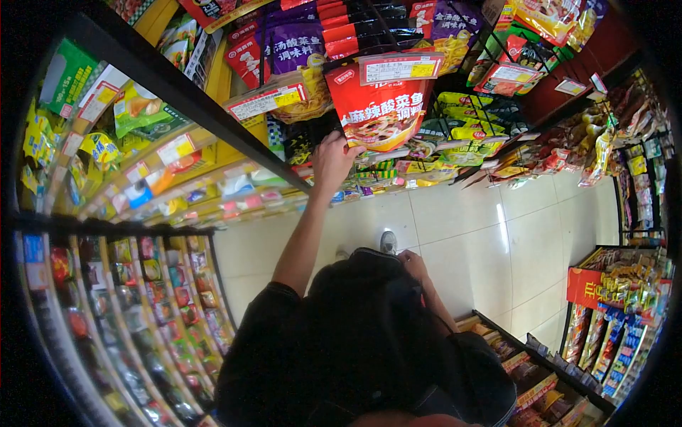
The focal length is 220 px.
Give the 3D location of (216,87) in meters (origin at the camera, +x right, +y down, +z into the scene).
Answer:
(-0.225, -0.207, 0.280)

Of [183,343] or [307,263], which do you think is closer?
[307,263]

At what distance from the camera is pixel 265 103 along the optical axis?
0.23 metres

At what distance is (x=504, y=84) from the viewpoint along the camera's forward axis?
1.311ft

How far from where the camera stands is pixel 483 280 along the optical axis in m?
1.46

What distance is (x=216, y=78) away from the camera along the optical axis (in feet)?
0.93

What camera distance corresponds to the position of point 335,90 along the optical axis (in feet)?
0.98

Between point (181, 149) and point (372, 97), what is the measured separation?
34.3 cm

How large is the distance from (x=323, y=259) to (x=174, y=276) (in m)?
1.05

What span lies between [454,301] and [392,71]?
67.09 inches

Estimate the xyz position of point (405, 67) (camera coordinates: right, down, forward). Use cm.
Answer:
(6.6, -16.3, 20.6)

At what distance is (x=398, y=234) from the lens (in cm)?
152.3

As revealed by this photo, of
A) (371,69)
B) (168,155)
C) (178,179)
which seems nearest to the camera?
(371,69)

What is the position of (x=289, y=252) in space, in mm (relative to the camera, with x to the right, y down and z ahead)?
(-117, 86, 419)

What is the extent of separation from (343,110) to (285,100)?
14.4cm

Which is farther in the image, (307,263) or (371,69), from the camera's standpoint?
(307,263)

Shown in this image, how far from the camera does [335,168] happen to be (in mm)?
438

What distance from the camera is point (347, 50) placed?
0.935 feet

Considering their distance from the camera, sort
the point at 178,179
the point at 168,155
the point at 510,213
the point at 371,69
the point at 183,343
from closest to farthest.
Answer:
the point at 371,69, the point at 168,155, the point at 178,179, the point at 183,343, the point at 510,213

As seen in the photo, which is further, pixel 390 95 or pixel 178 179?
pixel 178 179

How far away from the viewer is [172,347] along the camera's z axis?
0.74 m

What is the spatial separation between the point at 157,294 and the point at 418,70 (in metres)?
1.53

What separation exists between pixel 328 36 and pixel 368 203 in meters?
1.28
